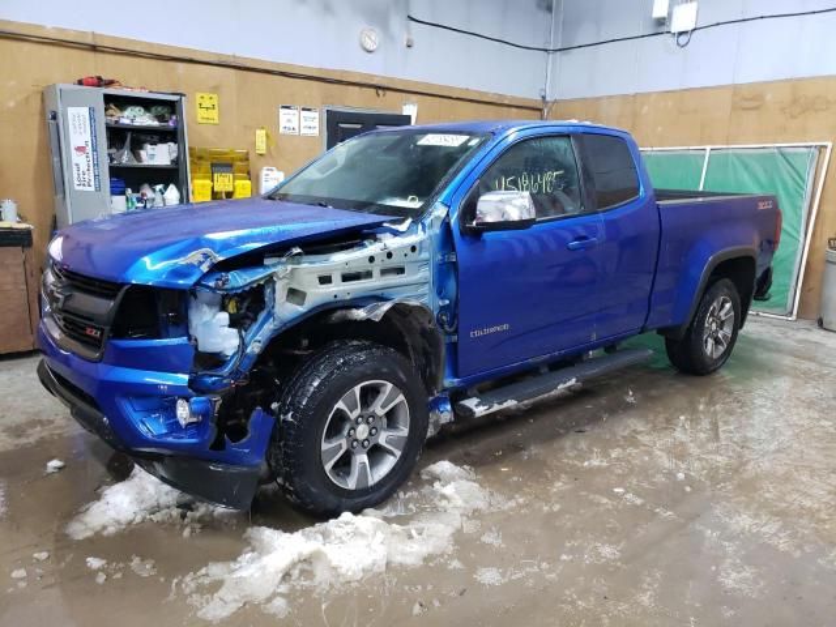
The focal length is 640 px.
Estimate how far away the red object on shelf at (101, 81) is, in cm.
538.7
